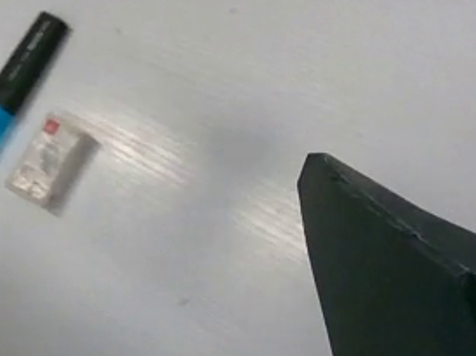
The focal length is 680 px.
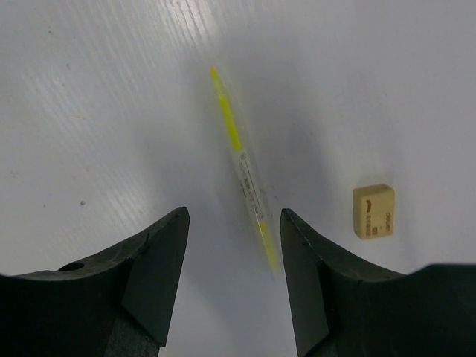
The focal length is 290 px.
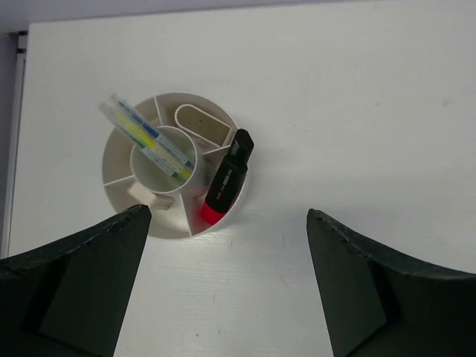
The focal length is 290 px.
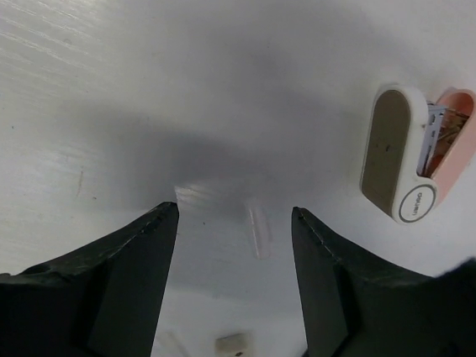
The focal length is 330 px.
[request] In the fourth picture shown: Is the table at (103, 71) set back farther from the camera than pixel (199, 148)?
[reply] Nope.
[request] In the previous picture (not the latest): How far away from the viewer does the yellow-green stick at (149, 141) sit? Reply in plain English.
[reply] About 25.9 cm.
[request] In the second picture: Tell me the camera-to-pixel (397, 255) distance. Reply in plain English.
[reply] Pixel (397, 255) sits about 21.1 cm away.
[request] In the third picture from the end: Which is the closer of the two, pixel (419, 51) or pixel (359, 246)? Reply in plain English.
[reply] Pixel (419, 51) is the nearer one.
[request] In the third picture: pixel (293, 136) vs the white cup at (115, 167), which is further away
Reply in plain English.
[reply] Pixel (293, 136) is the farther one.
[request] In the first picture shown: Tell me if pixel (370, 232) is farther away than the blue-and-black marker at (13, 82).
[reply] Nope.
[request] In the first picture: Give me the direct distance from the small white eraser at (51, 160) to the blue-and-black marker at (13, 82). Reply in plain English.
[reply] The distance is about 6.4 cm.
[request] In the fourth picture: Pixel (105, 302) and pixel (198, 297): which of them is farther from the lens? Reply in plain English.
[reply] I think pixel (198, 297).
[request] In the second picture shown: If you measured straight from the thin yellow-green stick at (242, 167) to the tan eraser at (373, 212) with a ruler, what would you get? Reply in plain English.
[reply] The distance is about 8.7 cm.
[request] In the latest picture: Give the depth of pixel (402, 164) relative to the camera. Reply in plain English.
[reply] 14.2 cm.
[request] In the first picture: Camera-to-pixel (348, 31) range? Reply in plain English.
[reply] Somewhere near 41.0 cm.
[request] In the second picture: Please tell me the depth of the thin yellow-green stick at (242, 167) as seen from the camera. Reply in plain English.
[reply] Roughly 17.5 cm.
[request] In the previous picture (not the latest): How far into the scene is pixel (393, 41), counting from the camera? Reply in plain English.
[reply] Estimated at 37.7 cm.
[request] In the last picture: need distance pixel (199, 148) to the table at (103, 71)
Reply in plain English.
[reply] Close to 4.8 cm.
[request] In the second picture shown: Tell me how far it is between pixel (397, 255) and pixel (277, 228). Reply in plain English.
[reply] I get 9.3 cm.
